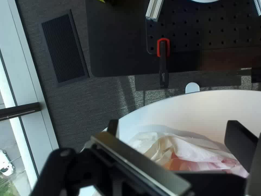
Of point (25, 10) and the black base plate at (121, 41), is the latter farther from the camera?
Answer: No.
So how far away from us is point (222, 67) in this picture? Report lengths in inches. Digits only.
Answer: 17.2
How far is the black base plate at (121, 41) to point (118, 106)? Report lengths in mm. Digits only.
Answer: 856
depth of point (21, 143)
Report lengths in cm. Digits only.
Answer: 145.6
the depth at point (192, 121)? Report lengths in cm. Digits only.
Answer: 46.7
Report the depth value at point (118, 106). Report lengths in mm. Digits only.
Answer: 1319
